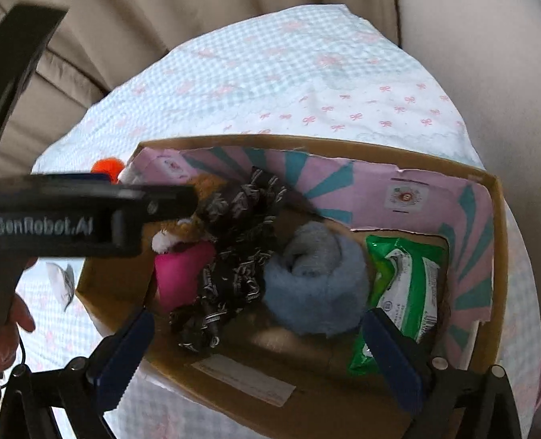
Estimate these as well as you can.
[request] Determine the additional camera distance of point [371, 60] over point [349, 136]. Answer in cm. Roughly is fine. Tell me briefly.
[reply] About 5 centimeters.
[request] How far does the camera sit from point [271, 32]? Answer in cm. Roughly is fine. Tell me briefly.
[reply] Depth: 39 centimeters.
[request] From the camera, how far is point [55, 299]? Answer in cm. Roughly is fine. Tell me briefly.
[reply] Point [55, 299] sits about 31 centimeters away.
